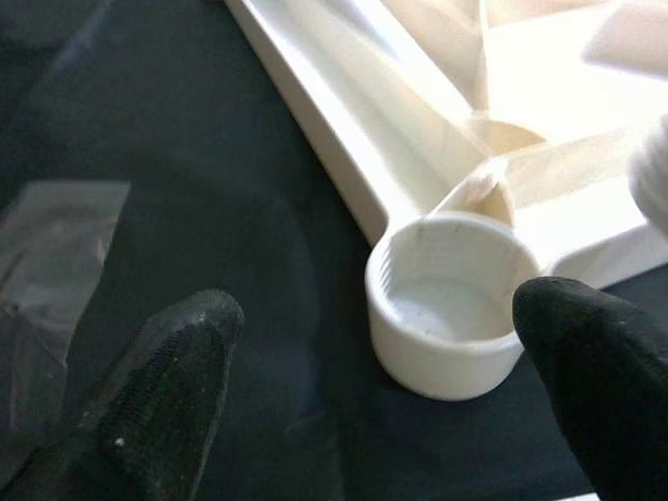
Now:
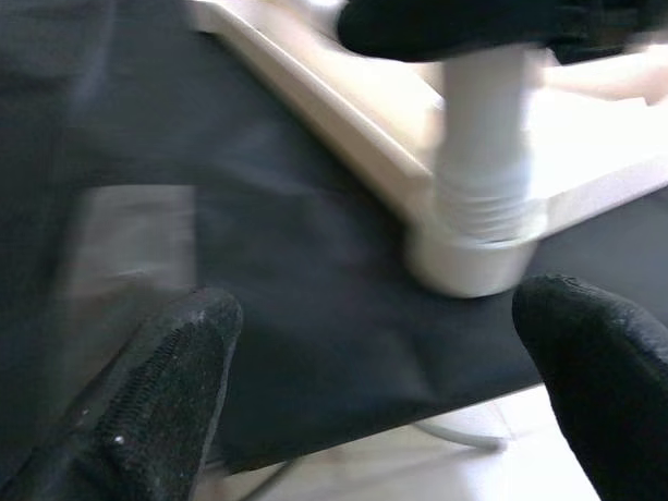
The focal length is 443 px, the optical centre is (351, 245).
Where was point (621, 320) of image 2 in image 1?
on the gripper
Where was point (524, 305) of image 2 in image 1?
on the gripper
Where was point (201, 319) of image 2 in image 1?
on the gripper
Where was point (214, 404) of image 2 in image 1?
on the gripper
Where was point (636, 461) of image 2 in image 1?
on the gripper
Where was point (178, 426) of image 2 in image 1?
on the gripper
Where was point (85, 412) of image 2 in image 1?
on the gripper
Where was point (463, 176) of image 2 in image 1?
moved
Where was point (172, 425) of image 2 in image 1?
on the gripper
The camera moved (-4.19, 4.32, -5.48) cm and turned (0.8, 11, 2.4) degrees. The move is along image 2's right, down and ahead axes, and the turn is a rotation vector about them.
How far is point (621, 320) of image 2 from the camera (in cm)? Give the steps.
Match in image 1: it moves with the camera, so can't triangulate
Depth by eye ≈ 7.0 cm
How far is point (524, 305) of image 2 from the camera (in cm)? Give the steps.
Match in image 1: it moves with the camera, so can't triangulate
Depth by eye ≈ 9.6 cm
